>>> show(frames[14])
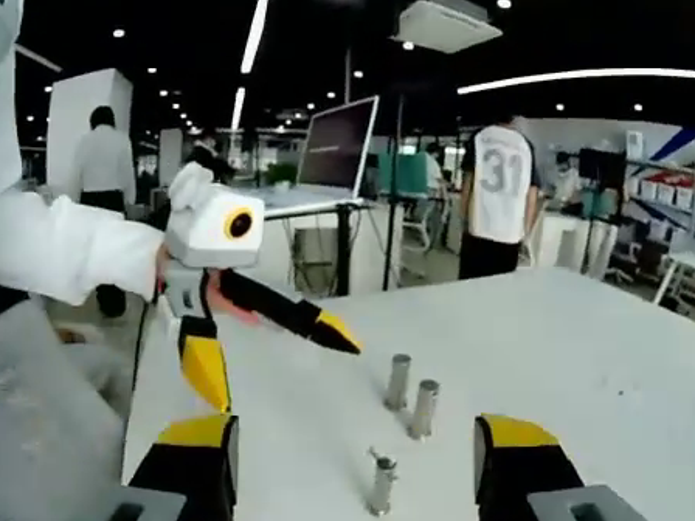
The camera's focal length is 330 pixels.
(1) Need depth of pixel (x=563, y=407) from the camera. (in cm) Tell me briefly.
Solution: Along the camera's viewing axis, pixel (x=563, y=407) is 31.1 cm out.
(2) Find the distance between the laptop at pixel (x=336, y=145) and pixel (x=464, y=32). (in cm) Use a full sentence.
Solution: The Euclidean distance from the laptop at pixel (x=336, y=145) to pixel (x=464, y=32) measures 294.8 cm.
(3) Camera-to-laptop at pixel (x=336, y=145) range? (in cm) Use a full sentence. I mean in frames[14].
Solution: Relative to the camera, the laptop at pixel (x=336, y=145) sits at a depth of 81.1 cm.
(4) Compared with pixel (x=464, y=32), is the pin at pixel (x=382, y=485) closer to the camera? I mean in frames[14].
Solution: yes
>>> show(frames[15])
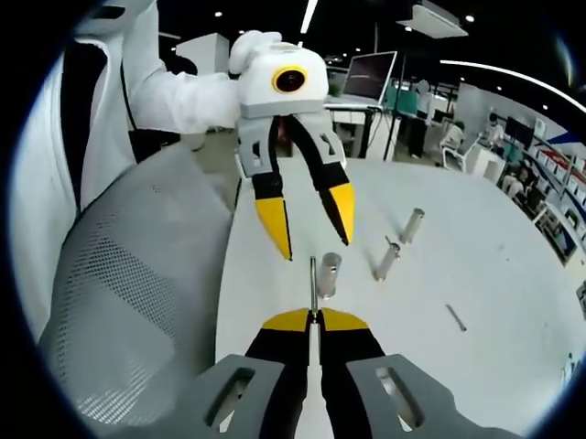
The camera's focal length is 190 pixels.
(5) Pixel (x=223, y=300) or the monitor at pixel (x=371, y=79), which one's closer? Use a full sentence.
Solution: The monitor at pixel (x=371, y=79) and pixel (x=223, y=300) differ in depth, and the closer of them is pixel (x=223, y=300).
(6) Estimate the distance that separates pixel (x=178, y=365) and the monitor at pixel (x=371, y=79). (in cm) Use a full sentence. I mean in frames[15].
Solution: Going straight from pixel (x=178, y=365) to the monitor at pixel (x=371, y=79) covers 92.5 cm.
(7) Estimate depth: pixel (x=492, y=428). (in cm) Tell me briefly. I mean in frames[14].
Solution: Pixel (x=492, y=428) sits 8.9 cm from the camera.
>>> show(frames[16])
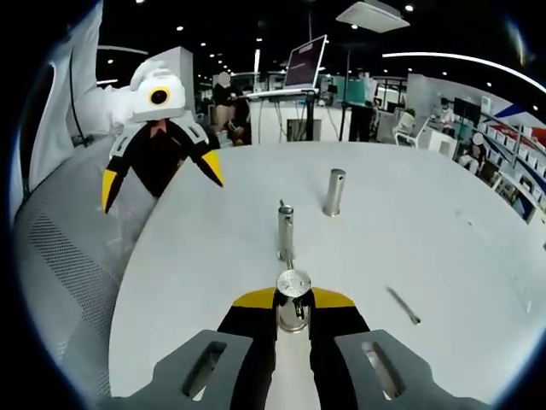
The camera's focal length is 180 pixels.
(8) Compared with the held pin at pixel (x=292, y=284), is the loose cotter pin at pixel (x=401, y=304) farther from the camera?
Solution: yes
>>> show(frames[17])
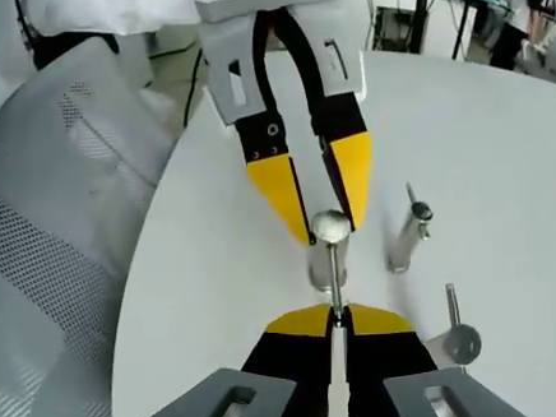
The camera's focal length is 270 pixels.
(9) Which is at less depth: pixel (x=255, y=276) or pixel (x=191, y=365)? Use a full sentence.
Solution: Checking pixel (x=255, y=276) against pixel (x=191, y=365), the one with less depth is pixel (x=191, y=365).
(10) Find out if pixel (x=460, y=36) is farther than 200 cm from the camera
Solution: no
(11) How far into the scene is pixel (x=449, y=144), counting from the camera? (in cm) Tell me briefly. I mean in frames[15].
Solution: Looking through the camera, pixel (x=449, y=144) is about 207.2 cm away.
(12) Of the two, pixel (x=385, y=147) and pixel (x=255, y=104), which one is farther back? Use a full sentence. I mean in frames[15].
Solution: From the camera's viewpoint, the farther of pixel (x=385, y=147) and pixel (x=255, y=104) is pixel (x=385, y=147).
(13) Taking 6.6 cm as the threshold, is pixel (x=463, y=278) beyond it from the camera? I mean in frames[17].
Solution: yes
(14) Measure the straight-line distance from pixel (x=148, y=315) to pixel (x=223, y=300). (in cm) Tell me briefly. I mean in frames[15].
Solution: distance from pixel (x=148, y=315) to pixel (x=223, y=300) is roughly 9.8 cm
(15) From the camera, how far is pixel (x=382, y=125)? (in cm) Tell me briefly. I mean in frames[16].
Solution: The distance from the camera to pixel (x=382, y=125) is 296.7 cm.
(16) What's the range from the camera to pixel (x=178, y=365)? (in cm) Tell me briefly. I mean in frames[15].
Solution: The distance between the lens and pixel (x=178, y=365) is 12.9 cm.
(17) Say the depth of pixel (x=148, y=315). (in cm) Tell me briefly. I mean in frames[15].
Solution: The photo places pixel (x=148, y=315) at a depth of 13.3 cm.
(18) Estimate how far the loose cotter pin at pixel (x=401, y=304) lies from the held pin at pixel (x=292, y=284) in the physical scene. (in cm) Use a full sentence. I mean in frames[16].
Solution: A string stretched from the held pin at pixel (x=292, y=284) to the loose cotter pin at pixel (x=401, y=304) would measure 12.6 cm.
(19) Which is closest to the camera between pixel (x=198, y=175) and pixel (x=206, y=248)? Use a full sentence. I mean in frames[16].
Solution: When pixel (x=198, y=175) and pixel (x=206, y=248) are compared by distance to the camera, the closer is pixel (x=206, y=248).
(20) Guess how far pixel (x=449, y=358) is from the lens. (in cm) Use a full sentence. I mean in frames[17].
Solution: Relative to the camera, pixel (x=449, y=358) sits at a depth of 8.2 cm.
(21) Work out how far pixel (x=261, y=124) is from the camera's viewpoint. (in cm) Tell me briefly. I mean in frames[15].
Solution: Pixel (x=261, y=124) sits 15.3 cm from the camera.
